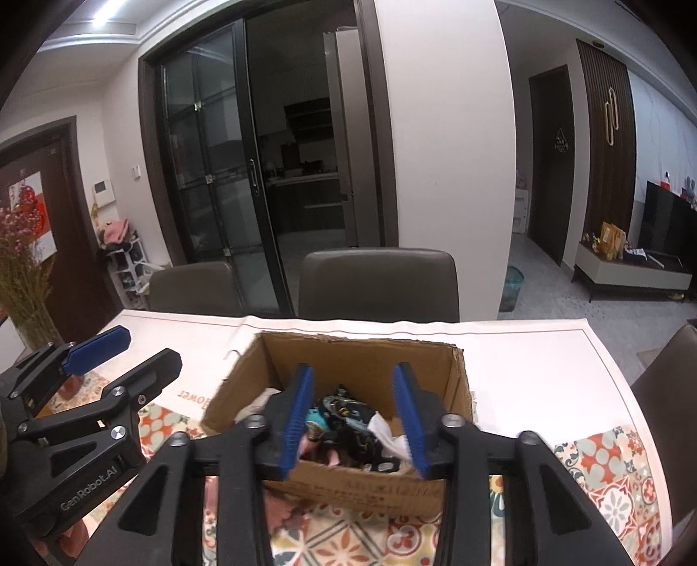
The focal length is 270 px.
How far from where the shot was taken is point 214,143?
123.4 cm

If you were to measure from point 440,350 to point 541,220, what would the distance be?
3.205 metres

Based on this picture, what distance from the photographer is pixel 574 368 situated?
0.359 m

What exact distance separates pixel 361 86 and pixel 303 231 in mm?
2463

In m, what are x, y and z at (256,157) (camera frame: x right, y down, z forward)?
(-0.522, -0.773, 1.247)

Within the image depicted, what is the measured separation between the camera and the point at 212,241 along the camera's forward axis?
1.617 meters

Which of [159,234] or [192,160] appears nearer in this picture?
[192,160]

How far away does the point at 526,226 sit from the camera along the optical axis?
9.365ft

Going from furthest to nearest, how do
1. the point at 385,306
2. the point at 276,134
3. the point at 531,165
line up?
the point at 276,134 → the point at 531,165 → the point at 385,306

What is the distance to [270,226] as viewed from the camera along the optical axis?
1462 millimetres

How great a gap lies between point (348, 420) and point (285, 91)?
3.642m

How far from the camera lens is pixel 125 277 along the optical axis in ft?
4.930

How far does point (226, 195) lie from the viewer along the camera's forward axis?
55.65 inches

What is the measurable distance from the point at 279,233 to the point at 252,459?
3.620 m

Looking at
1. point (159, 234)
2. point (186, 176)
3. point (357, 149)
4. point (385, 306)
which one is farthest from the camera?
point (159, 234)

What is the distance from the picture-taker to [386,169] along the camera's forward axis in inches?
43.99

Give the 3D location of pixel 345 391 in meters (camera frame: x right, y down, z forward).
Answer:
(-0.009, 0.112, 0.319)

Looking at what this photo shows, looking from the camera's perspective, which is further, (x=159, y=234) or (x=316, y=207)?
(x=316, y=207)

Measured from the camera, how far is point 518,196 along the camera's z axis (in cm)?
269.4

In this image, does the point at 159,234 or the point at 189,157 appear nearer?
the point at 189,157

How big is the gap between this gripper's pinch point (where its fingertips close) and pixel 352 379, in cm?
19.6

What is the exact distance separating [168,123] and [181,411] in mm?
1802

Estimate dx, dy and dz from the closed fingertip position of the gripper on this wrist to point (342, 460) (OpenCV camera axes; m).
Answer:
(-0.013, 0.141, 0.130)

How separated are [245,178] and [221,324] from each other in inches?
43.24

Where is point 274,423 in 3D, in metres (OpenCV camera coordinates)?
(-0.026, 0.040, 0.079)

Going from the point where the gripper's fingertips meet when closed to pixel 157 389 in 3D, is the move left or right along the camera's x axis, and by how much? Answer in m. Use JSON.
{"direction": "left", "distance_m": 0.103}

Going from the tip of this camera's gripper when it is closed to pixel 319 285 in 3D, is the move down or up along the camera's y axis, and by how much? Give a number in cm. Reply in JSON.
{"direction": "up", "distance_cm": 7.0}
